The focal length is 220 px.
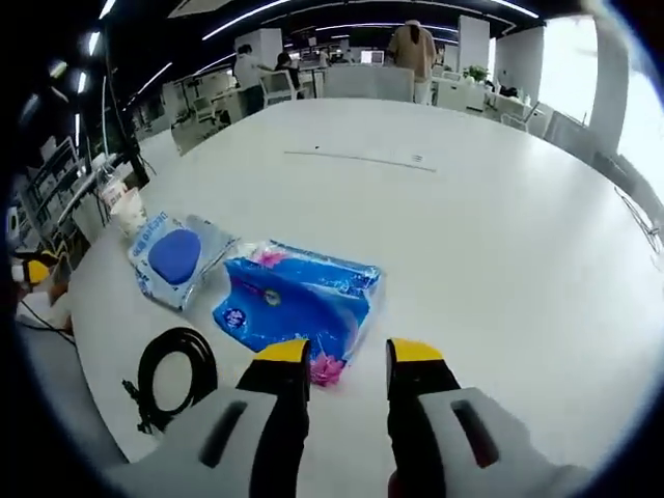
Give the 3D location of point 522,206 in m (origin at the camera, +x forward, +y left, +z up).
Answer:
(0.257, -0.287, 0.057)

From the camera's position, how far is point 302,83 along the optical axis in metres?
2.565

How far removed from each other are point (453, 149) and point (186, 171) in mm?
637

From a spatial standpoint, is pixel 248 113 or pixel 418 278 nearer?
pixel 418 278

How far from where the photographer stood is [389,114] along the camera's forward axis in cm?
58.2

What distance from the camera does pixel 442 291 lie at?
0.182m

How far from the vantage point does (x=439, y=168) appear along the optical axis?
0.332 metres

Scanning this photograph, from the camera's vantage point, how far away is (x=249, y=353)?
154mm

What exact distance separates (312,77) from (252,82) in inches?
39.92

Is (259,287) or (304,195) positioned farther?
(304,195)

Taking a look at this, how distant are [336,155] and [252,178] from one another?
157 mm

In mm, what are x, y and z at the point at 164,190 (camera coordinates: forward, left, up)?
(387, 423, 126)

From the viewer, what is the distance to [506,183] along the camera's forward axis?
0.992ft

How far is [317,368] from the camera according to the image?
0.454 ft

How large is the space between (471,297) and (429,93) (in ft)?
9.759

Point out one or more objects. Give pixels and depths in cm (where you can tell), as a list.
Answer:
- bag (174,254): 22.0 cm
- strip (358,158): 36.6 cm
- cable (176,365)
- tissue pack (296,300): 16.9 cm

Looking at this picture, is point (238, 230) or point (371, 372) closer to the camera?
point (371, 372)

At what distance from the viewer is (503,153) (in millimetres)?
397
